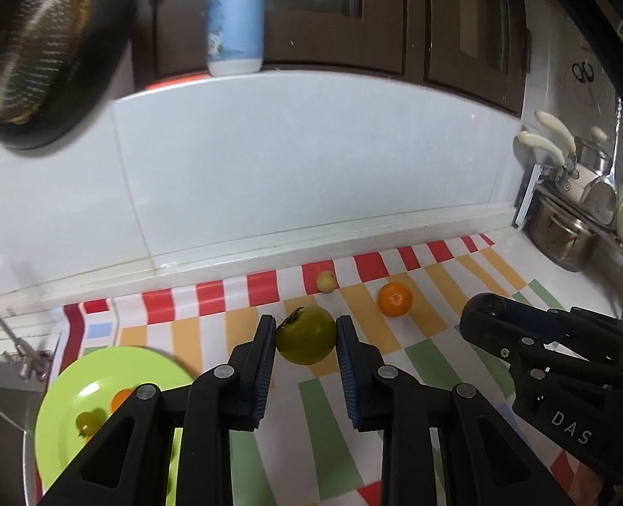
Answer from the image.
Operator: I need to know which is nearer the camera, the small yellow fruit at column 326, row 281 or the green persimmon-like fruit at column 306, row 341.
Robot: green persimmon-like fruit
Operator: Which of pixel column 230, row 412 and the striped mat at column 428, row 351 is at the front, depth-wise?
Robot: pixel column 230, row 412
Operator: How far away does the white wall at column 308, row 171 sit from the point where this was shot? Give it in millimeters. Number only.
Robot: 290
Operator: From the camera's point of view, is pixel column 143, row 174 more than 140 millimeters away?
Robot: Yes.
Operator: Give me the depth of pixel column 452, row 267. Give it in millimeters. Number only.
Robot: 373
Operator: How far from the camera would you say pixel column 123, row 81 is? Give it in millimeters. Number only.
Robot: 179
Operator: What's the z-distance of pixel column 123, row 94 from the camera? Give it in millimeters. Number only.
Robot: 182
Operator: Figure out whether pixel column 401, row 218 or pixel column 208, row 147 is nearer the camera.
Robot: pixel column 208, row 147
